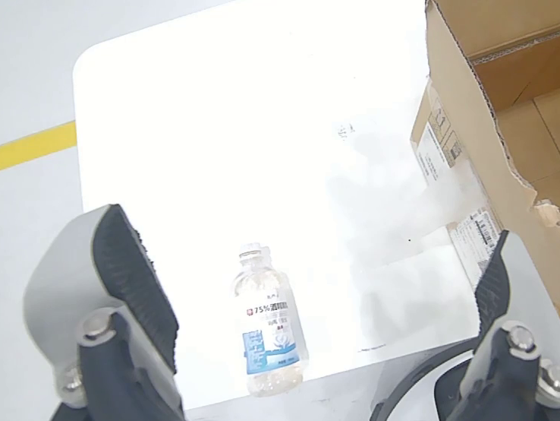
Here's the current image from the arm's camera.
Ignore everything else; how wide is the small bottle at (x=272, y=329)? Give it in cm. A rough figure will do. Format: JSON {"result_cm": 7}
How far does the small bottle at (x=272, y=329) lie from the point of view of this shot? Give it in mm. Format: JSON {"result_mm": 423}
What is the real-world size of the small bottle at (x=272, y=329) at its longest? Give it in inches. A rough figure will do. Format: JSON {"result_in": 7}
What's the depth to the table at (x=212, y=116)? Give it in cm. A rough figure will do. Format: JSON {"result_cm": 50}
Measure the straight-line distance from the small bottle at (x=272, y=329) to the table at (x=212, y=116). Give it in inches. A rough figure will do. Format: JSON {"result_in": 12}
